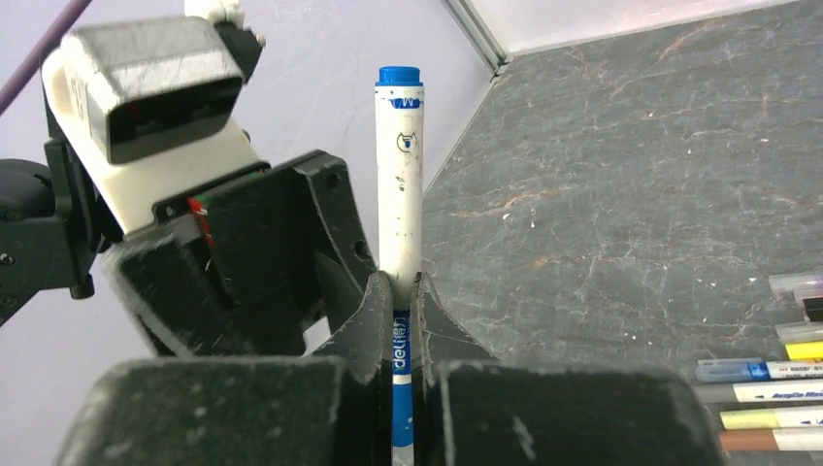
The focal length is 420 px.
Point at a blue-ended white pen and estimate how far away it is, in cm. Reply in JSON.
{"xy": [398, 89], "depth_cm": 12.6}
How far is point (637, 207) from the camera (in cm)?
43.5
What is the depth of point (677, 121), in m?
0.459
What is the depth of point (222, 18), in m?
0.138
